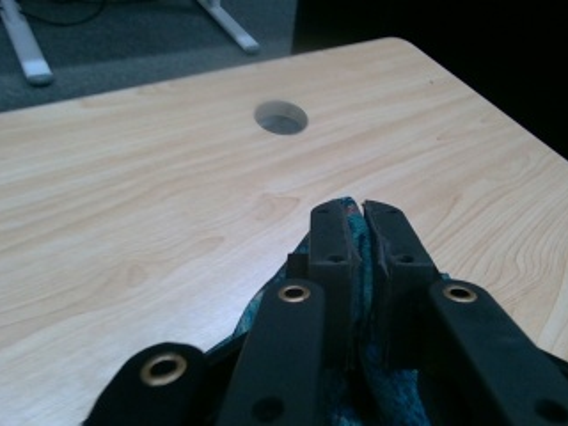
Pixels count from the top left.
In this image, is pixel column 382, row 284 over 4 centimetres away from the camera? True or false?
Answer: true
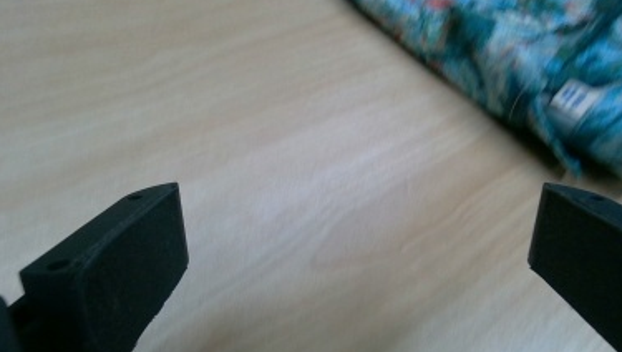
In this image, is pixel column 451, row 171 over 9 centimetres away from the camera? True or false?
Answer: true
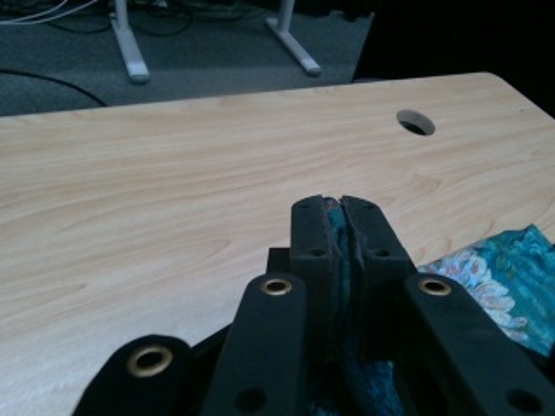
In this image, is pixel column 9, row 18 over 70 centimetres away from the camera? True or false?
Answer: true
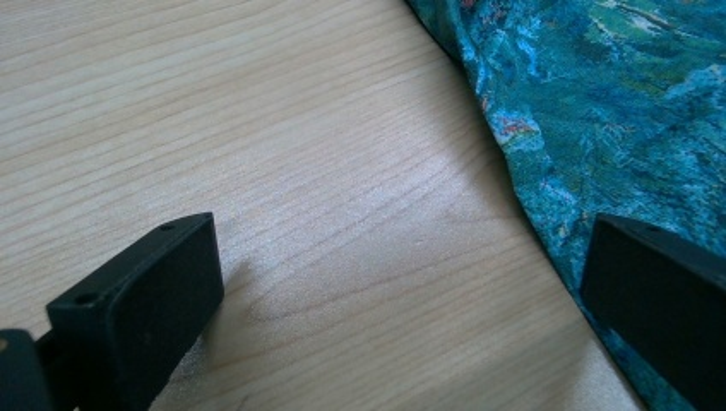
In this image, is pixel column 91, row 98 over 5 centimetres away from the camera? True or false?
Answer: true
